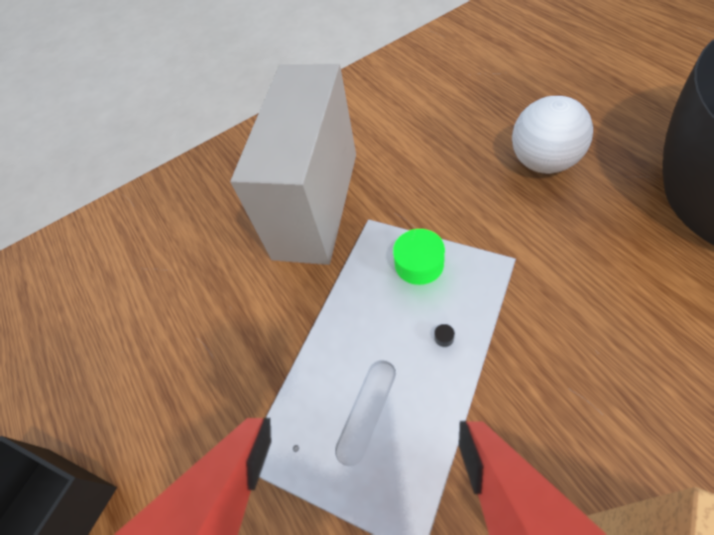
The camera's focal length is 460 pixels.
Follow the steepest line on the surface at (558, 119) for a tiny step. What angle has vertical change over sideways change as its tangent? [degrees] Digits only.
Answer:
25
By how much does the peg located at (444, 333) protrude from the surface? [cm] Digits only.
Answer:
0.8
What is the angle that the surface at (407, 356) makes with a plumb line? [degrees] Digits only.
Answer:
90
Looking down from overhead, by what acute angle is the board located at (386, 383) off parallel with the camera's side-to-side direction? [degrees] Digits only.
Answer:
66
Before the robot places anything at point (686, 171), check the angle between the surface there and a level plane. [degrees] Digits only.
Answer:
81
